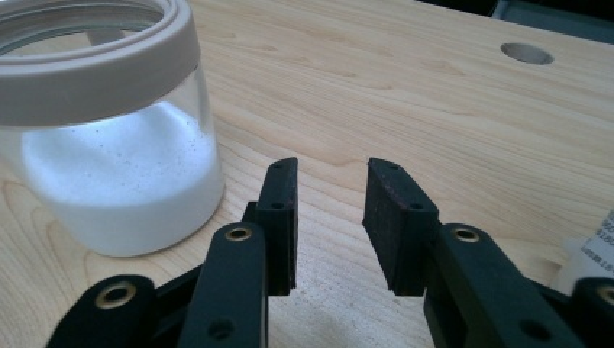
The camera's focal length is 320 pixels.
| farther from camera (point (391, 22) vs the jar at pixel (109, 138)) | point (391, 22) |
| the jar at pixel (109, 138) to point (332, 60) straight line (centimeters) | 23 |
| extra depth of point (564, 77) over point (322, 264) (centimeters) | 14 |
